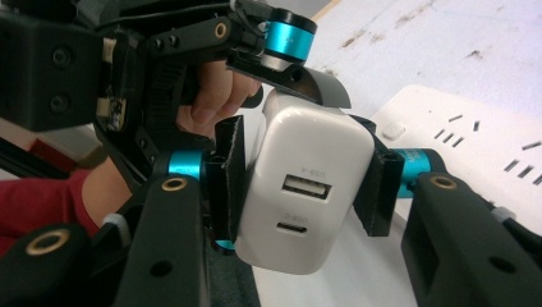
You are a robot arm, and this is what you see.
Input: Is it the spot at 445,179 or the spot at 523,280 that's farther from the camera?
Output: Out of the spot at 445,179 and the spot at 523,280, the one further from the camera is the spot at 445,179.
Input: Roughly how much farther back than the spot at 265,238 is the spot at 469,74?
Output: In this image, the spot at 469,74 is behind the spot at 265,238 by roughly 5.0 inches.
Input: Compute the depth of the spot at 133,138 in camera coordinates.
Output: The depth of the spot at 133,138 is 5.6 inches.
